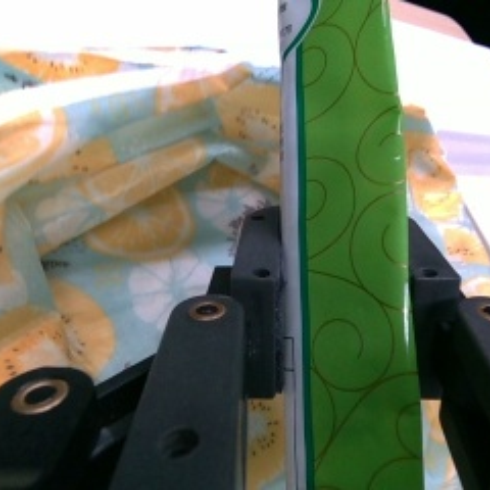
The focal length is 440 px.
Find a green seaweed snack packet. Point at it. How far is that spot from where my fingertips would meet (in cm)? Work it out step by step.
Where the fingertips would meet: at (334, 274), depth: about 11.4 cm
Green seaweed snack packet: at (354, 386), depth: about 7.7 cm
Ahead = object depth - fingertip depth = 7.7 - 11.4 = -3.7 cm
Right of the fingertips: about 0.1 cm
Down from the fingertips: about 1.7 cm
Straight-line distance = sqrt(ahead^2 + right^2 + down^2) = sqrt((-3.7)^2 + 0.1^2 + 1.7^2) = 4.1 cm
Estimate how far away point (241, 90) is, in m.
0.185
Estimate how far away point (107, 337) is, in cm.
16.8
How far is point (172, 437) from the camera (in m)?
0.051
